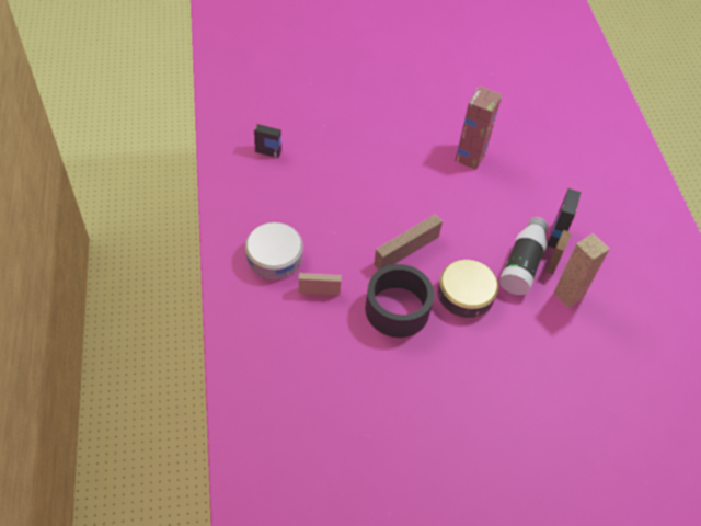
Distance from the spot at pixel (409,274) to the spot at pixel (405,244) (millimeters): 56
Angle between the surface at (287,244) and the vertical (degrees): 90
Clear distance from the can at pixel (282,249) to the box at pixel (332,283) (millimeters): 22
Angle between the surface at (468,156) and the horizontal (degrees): 90
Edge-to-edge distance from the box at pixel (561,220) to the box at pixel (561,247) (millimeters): 12
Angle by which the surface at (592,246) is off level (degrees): 0
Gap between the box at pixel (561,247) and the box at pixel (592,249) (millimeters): 23
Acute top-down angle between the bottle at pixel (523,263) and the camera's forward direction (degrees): 19
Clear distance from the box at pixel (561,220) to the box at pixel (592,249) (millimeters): 61
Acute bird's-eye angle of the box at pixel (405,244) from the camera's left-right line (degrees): 37
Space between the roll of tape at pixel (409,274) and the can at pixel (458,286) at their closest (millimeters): 16
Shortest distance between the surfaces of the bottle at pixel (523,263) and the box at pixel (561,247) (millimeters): 13
